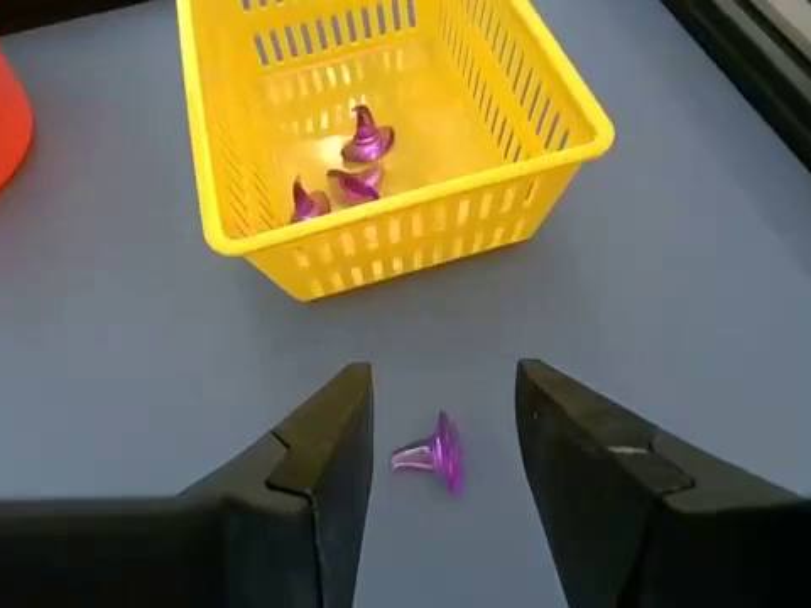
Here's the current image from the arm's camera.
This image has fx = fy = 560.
Prompt: Within 3.3 centimeters, is the end effector aimed at the purple witch hat @ column 431, row 455? True or false?
Response: False

Prompt: How far is the yellow basket @ column 391, row 144 from the end effector fingertips in centimeters? Round it. Leave out the unit.
Response: 14

Prompt: how far ahead along the gripper direction is the purple witch hat @ column 431, row 455
Answer in centimeters. Round it. Leave out the unit.
Response: 5

